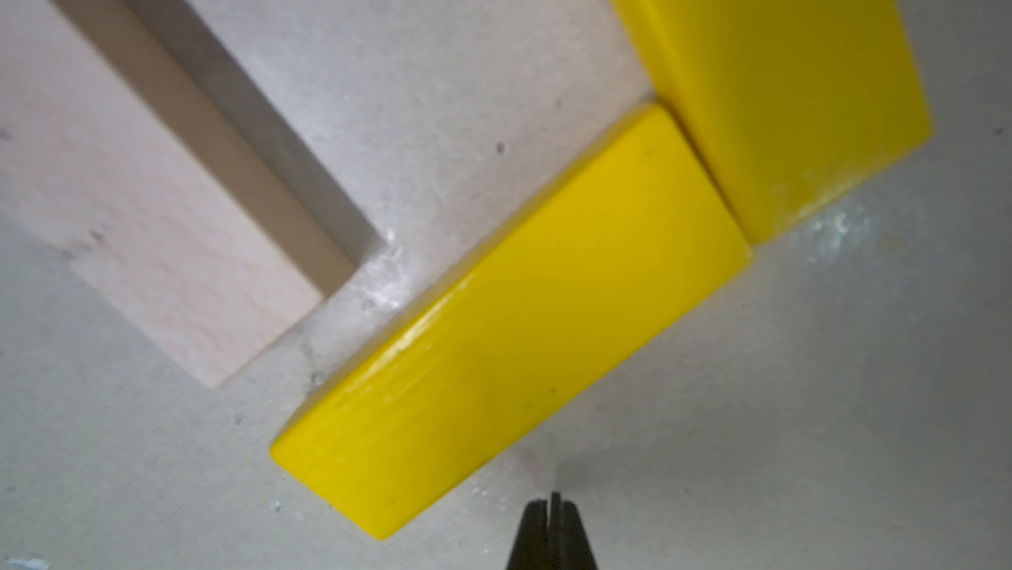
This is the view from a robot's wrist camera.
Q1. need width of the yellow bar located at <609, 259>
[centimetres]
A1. 2.8

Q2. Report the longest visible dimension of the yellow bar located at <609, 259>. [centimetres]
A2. 8.9

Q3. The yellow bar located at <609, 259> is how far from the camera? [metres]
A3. 0.070

